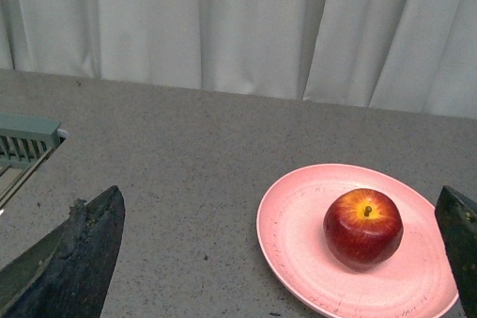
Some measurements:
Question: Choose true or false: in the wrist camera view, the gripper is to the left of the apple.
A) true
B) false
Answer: A) true

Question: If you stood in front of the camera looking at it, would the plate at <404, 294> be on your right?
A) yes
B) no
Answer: B) no

